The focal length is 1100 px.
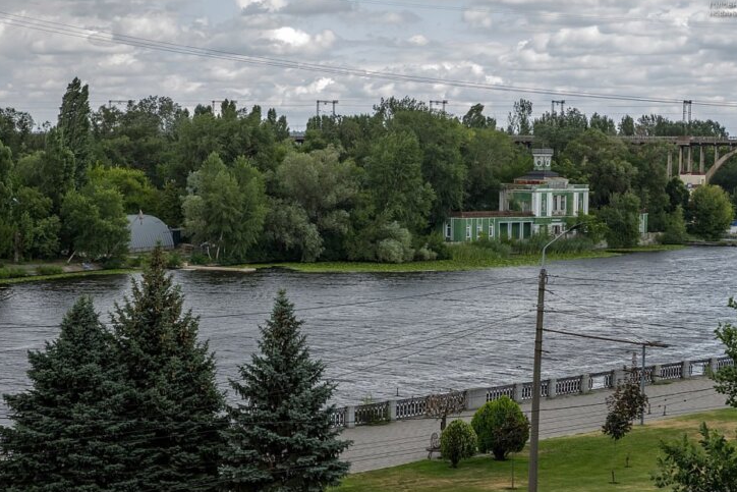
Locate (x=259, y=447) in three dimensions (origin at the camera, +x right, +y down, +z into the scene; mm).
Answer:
(-2278, 4206, 23141)

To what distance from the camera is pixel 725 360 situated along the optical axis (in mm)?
46525

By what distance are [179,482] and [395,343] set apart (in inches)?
1229

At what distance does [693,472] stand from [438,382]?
34.1 metres

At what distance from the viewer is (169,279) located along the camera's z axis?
24399 millimetres

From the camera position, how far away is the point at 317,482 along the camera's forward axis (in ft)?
75.8

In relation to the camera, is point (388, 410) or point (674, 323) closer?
point (388, 410)

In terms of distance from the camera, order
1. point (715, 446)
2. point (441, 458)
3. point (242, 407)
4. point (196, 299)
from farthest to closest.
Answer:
point (196, 299)
point (441, 458)
point (242, 407)
point (715, 446)

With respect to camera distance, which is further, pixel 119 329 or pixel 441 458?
pixel 441 458

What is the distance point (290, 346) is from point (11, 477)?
6.23m

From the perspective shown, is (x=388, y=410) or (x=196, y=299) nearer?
(x=388, y=410)

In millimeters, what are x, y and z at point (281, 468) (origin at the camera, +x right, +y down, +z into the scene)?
(-1798, 4599, 22966)

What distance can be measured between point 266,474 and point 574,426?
16231 millimetres

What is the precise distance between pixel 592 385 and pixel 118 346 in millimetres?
22768

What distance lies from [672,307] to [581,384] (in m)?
29.5

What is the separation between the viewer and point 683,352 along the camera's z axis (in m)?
52.2

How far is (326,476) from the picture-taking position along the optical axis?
22.9 m

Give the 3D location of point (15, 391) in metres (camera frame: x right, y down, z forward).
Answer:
(-13.05, 5.39, 41.50)

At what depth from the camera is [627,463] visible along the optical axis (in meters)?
30.1

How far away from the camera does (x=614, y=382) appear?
41.6 metres

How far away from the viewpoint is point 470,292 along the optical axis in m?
76.0

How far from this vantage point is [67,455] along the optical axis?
22778mm

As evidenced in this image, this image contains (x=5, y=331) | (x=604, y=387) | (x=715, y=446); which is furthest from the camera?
(x=5, y=331)
